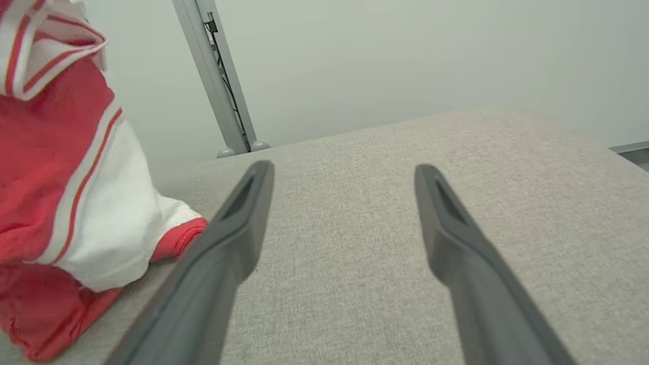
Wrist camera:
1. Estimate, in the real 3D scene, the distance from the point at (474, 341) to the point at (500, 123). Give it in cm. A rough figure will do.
Around 38cm, point to point.
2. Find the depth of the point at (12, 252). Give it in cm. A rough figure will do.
The depth is 19cm.
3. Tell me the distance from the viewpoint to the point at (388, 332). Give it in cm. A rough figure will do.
21cm or so.
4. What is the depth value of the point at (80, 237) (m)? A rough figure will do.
0.22m or so.
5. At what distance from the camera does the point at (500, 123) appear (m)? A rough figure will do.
The camera is 0.39m from the point at (500, 123).
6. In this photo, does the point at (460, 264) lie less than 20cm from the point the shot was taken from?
yep
